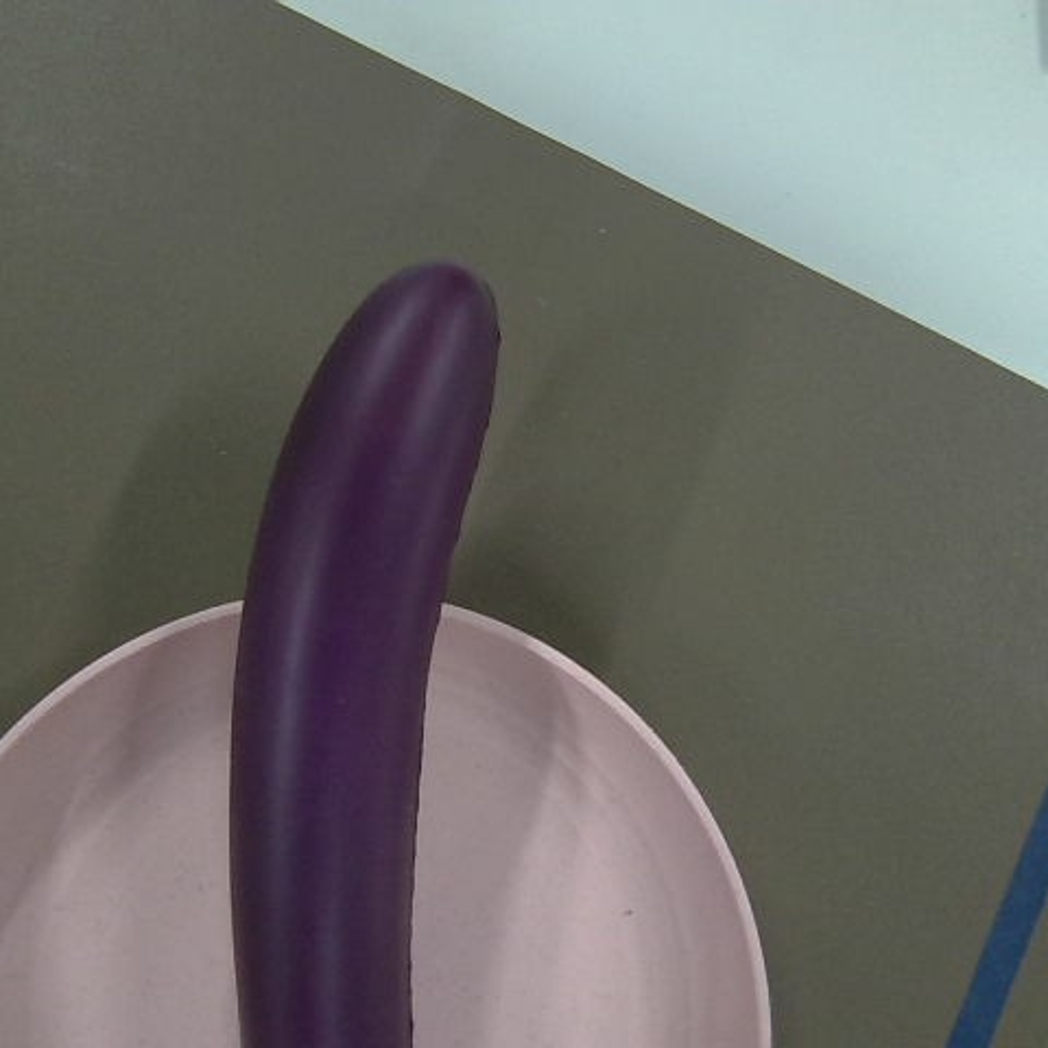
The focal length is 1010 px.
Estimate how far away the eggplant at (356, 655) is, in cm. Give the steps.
Actual span ≈ 3.9 cm
Opposite edges: (238, 641), (429, 665)
Span in the image = sqrt((429 - 238)^2 + (665 - 641)^2) = 193 px
Depth = focal length * actual span / span in the image = 1010 * 3.9 / 193 = 20.4 cm
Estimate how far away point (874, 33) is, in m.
0.41
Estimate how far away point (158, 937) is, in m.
0.25
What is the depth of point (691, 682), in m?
0.27
